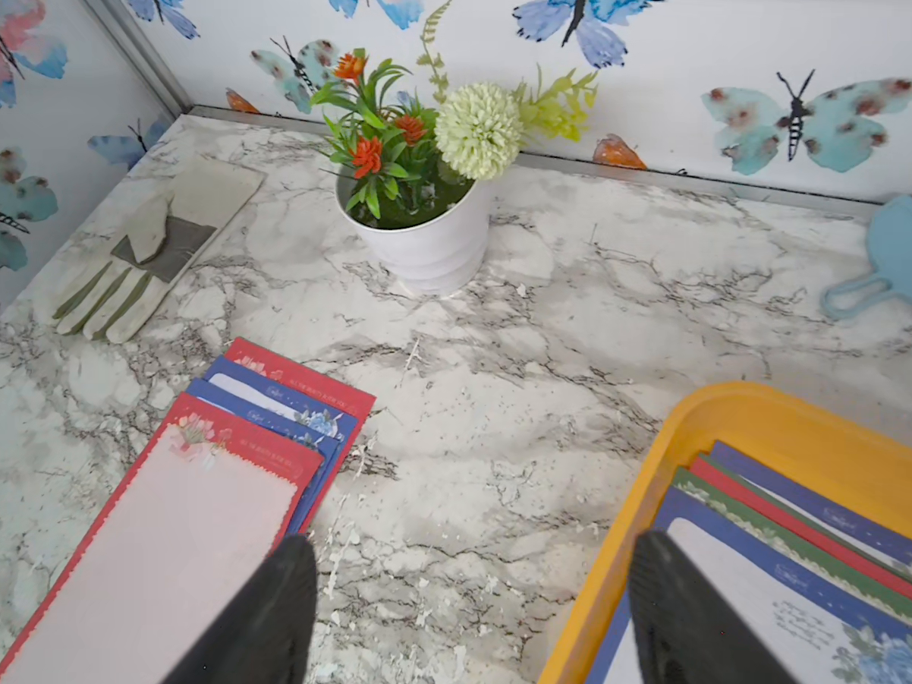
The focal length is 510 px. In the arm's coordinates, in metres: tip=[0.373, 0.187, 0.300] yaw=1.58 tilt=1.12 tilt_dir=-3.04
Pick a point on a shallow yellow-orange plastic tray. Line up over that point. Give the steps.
Shallow yellow-orange plastic tray: pixel (868, 475)
Going straight down, the gripper lands at: (547, 655)
Error right in the image ≈ 0.199 m
Error up in the image ≈ 0.079 m
Image right, in the arm's axes = (cos(yaw), sin(yaw)) = (cos(1.58), sin(1.58)) = (-0.009, 1.000)
Image up, in the arm's axes = (-sin(yaw), cos(yaw)) = (-1.000, -0.009)
Move = error right × image right + error up × image up = 0.199 × (-0.009, 1.000) + 0.079 × (-1.000, -0.009) = (-0.081, 0.198) m
New position = tip + move = (0.373, 0.187) + (-0.081, 0.198) = (0.292, 0.385) m
Length of the move = √((-0.081)² + 0.198²) = 0.214 m
Lined up already (within 0.02 m)? 0.214 ≥ 0.02, so no
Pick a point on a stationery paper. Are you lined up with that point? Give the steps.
Stationery paper: pixel (190, 522)
Going straight down, the gripper lands at: (547, 655)
Error right in the image ≈ -0.275 m
Error up in the image ≈ 0.081 m
Image right, in the arm's axes = (cos(yaw), sin(yaw)) = (cos(1.58), sin(1.58)) = (-0.009, 1.000)
Image up, in the arm's axes = (-sin(yaw), cos(yaw)) = (-1.000, -0.009)
Move = error right × image right + error up × image up = -0.275 × (-0.009, 1.000) + 0.081 × (-1.000, -0.009) = (-0.079, -0.276) m
New position = tip + move = (0.373, 0.187) + (-0.079, -0.276) = (0.294, -0.089) m
Length of the move = √((-0.079)² + (-0.276)²) = 0.287 m
Lined up (within 0.02 m)? 0.287 ≥ 0.02, so no
